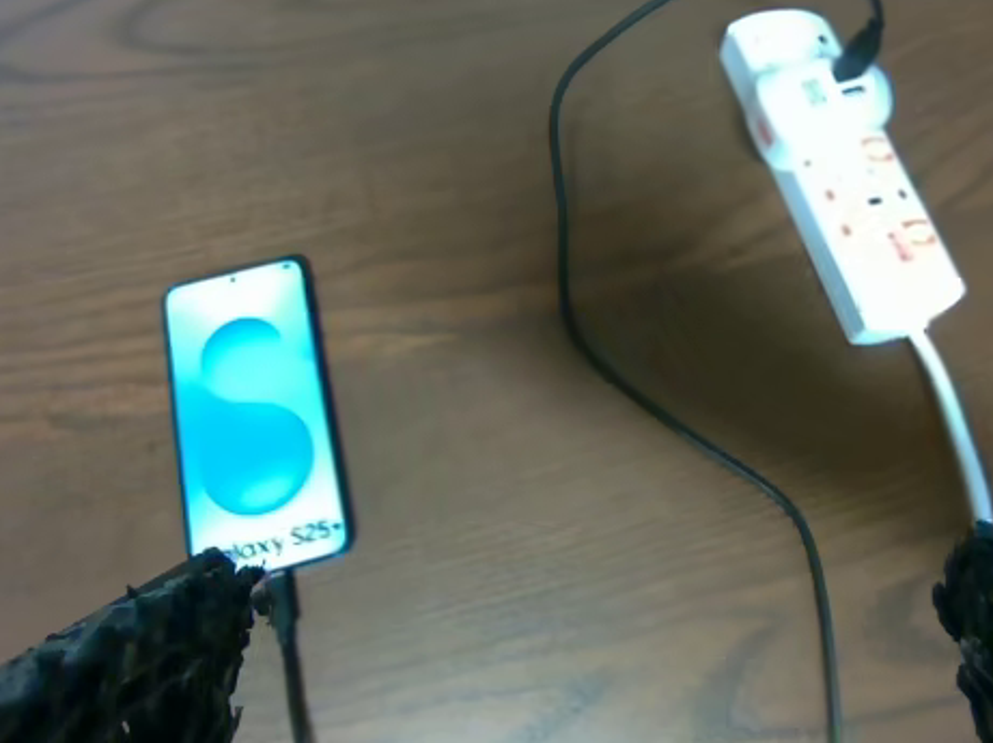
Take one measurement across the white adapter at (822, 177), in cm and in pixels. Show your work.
True span ≈ 6.6 cm
Edges: (782, 194), (891, 150)
Apparent span = √((891 - 782)² + (194 - 150)²) = 118 px
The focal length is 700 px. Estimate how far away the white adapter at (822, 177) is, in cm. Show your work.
Depth = focal length × true span / apparent span = 700 × 6.6 / 118 = 39.2 cm
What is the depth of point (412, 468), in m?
0.351
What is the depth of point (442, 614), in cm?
33.0
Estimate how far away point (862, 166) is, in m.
0.382
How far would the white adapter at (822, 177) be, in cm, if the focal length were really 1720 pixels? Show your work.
Depth = focal length × true span / apparent span = 1720 × 6.6 / 118 = 96.2 cm
